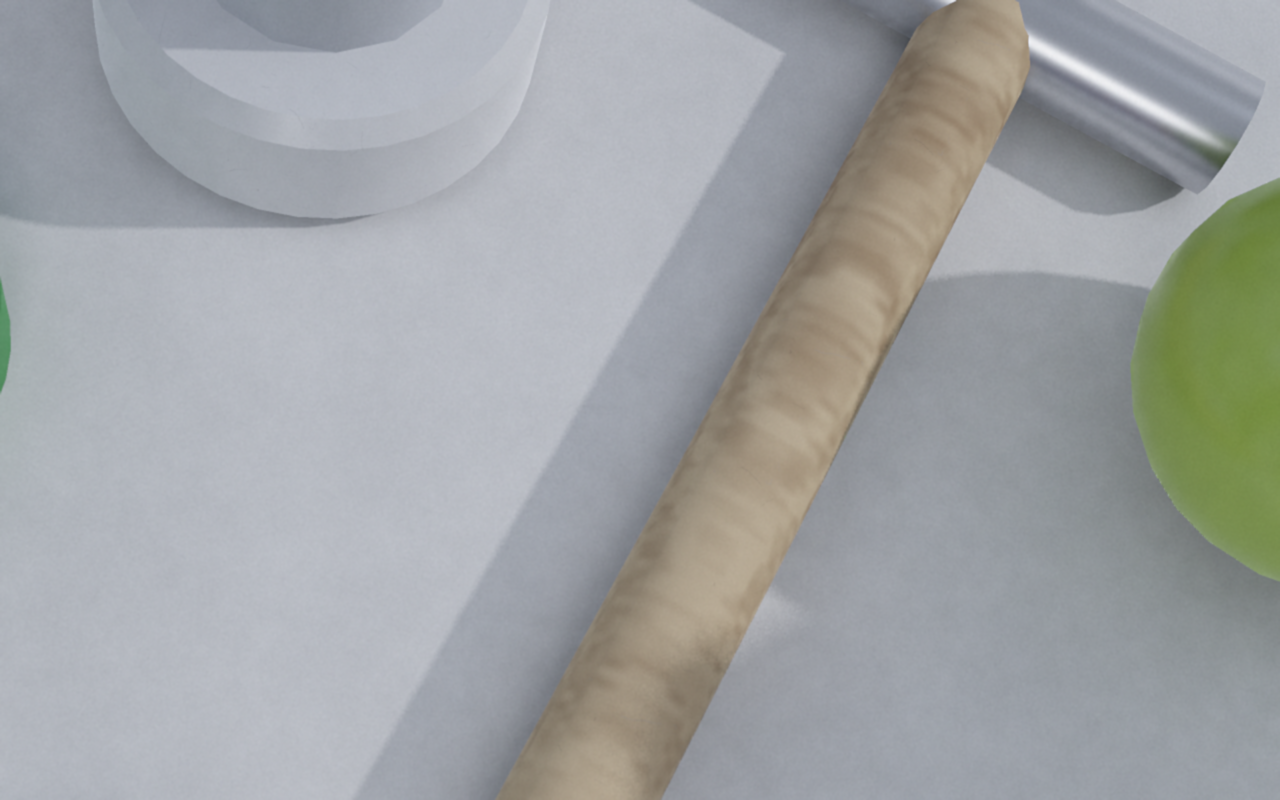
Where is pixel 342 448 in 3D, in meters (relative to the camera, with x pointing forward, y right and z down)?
(0.389, -0.055, 0.009)

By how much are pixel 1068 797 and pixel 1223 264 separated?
0.102 meters

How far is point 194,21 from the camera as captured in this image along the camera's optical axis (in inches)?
14.82

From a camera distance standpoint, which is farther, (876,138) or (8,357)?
(876,138)

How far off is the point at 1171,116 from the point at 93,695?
236 mm

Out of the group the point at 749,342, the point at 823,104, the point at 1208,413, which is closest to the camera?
the point at 1208,413

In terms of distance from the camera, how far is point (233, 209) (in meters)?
0.403

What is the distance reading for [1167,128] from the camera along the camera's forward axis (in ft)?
1.391

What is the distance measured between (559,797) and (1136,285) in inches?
6.67

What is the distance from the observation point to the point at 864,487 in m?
0.405

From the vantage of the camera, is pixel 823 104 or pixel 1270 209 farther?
pixel 823 104

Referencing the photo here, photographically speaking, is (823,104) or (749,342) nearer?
(749,342)

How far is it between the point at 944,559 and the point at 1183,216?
97mm

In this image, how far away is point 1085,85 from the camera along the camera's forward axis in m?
0.425

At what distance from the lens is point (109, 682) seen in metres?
0.365

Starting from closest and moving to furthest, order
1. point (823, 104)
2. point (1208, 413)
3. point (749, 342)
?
point (1208, 413) → point (749, 342) → point (823, 104)

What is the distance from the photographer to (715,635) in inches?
14.31

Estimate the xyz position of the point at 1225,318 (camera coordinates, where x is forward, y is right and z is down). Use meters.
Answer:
(0.367, 0.102, -0.014)

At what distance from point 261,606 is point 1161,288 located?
17.4cm

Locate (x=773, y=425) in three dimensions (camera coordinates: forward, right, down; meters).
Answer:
(0.378, 0.024, 0.005)

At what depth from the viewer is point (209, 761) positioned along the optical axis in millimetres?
363

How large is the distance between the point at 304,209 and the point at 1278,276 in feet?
0.582

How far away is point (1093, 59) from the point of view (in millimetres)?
423
